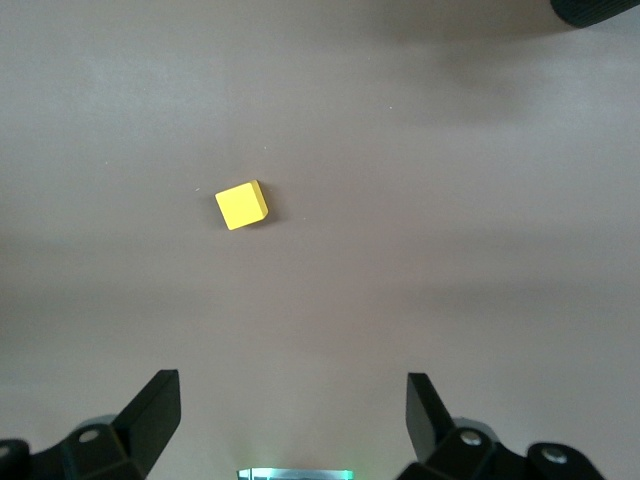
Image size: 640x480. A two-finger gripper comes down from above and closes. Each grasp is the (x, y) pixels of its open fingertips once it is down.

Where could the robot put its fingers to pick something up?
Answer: [[223, 184], [259, 225]]

